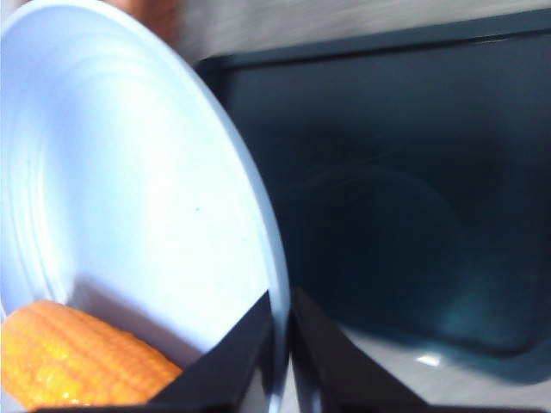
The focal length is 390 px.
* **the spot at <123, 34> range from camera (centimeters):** 13.3
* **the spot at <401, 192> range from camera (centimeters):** 19.9
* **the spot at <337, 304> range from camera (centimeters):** 21.2
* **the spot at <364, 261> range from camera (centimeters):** 20.6
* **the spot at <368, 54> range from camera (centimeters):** 21.9
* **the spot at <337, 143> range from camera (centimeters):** 22.4
